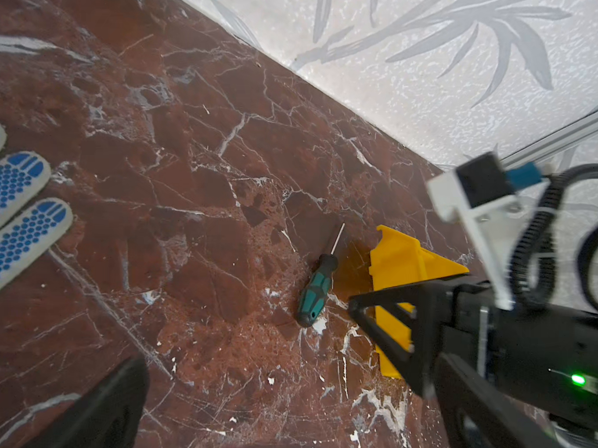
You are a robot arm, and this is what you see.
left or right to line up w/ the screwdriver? I'd say right.
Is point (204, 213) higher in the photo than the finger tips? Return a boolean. True.
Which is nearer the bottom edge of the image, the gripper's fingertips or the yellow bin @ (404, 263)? The gripper's fingertips are nearer the bottom of the image than the yellow bin @ (404, 263).
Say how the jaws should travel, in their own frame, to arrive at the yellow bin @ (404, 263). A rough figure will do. It's 14 centimeters right, 13 centimeters down and 23 centimeters forward in the gripper's frame.
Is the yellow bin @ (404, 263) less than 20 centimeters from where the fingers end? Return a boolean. false
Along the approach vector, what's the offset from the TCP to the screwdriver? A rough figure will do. The screwdriver: 16 centimeters.
